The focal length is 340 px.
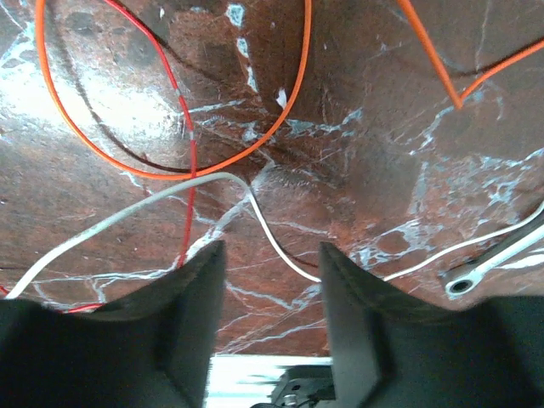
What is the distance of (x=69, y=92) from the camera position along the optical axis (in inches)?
4.30

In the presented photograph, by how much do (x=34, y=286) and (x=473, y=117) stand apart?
0.722 ft

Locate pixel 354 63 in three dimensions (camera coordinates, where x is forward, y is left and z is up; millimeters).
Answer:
(112, -27, 48)

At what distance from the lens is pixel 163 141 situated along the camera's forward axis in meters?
0.124

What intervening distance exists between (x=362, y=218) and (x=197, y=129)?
87mm

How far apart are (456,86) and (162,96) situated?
0.344 ft

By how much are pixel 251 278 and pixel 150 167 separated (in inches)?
3.30

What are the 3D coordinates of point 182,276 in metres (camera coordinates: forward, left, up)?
(0.098, 0.027, -0.021)

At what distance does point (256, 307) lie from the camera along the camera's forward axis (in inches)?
7.93

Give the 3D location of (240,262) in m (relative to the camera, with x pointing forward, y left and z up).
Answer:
(0.173, 0.018, -0.029)

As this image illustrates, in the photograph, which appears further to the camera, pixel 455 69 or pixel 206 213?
pixel 206 213

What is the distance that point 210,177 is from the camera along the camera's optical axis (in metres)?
0.136

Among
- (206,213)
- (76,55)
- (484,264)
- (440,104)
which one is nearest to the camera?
(76,55)

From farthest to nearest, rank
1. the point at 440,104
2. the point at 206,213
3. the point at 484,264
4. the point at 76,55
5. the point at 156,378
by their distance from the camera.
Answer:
the point at 484,264 → the point at 206,213 → the point at 440,104 → the point at 76,55 → the point at 156,378

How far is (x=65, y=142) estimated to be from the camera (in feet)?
0.395

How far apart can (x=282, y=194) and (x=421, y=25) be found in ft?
0.260

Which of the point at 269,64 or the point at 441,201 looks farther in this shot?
the point at 441,201

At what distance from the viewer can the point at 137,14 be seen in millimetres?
97

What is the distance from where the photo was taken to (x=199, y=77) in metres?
0.110

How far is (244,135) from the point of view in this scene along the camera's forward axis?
0.126m

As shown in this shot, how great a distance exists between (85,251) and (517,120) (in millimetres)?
197

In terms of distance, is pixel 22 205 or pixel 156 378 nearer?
pixel 156 378

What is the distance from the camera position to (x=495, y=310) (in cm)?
3.5
